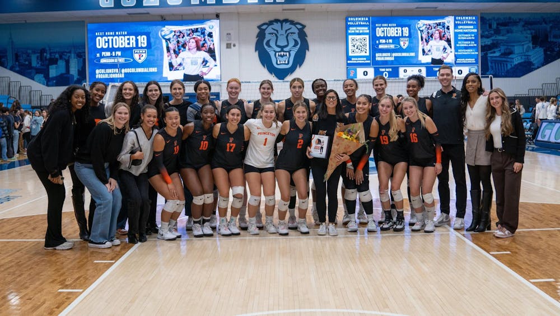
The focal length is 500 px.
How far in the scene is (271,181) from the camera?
554 cm

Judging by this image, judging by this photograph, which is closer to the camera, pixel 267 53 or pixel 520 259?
pixel 520 259

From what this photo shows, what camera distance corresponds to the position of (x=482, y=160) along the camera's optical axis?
5426mm

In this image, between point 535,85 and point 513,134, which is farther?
point 535,85

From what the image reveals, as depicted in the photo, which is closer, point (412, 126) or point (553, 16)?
point (412, 126)

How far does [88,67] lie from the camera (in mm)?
17797

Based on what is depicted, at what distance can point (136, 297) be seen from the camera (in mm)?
3748

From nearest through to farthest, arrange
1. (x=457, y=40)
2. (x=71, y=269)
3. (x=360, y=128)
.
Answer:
(x=71, y=269), (x=360, y=128), (x=457, y=40)

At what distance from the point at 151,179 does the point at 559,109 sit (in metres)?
15.2

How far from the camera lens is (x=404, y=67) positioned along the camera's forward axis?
17203mm

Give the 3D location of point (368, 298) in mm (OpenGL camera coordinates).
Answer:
(647, -1031, -3633)

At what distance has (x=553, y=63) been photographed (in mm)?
19594

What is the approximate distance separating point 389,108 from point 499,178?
1.37 meters

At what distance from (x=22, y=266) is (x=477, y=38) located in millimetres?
16847

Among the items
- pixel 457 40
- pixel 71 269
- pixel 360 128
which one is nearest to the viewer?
pixel 71 269

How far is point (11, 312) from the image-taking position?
3.46 metres

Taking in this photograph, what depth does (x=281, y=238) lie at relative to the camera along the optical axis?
544 cm

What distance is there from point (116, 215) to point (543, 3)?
720 inches

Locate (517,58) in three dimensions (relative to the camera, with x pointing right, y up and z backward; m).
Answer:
(9.26, 3.87, -19.33)

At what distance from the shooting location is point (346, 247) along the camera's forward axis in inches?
197

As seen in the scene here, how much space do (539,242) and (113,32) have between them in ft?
51.9

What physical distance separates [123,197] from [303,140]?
2.09 metres

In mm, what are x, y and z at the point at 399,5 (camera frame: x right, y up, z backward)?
(4128, 5240, -17094)
